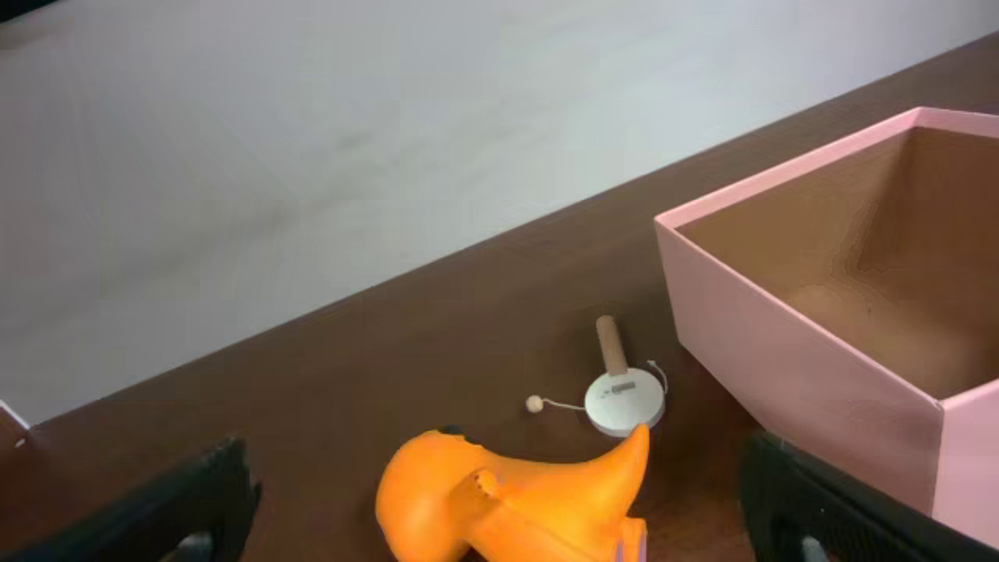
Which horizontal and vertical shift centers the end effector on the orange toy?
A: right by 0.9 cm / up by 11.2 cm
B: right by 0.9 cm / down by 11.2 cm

B

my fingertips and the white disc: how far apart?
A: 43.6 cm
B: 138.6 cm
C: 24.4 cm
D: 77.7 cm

C

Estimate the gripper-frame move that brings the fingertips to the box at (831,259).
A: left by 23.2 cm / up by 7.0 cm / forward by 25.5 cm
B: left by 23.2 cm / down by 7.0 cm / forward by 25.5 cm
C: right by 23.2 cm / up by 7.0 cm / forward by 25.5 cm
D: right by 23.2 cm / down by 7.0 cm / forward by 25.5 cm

D

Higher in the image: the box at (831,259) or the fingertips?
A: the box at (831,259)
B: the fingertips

A

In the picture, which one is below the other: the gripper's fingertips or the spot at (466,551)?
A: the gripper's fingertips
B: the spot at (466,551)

B

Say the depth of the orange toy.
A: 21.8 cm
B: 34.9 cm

A

